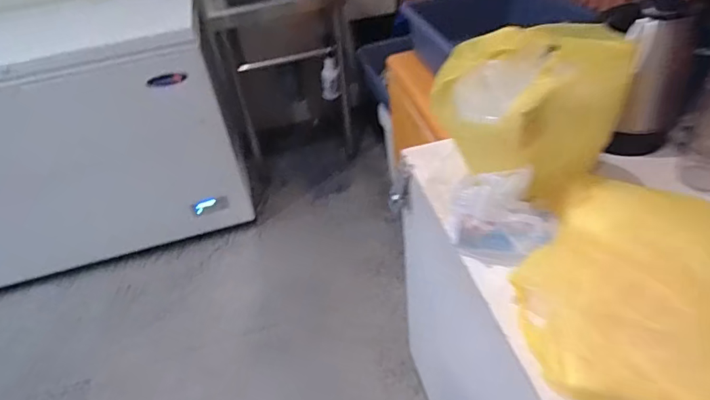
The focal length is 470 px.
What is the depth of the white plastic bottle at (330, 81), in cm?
183.9
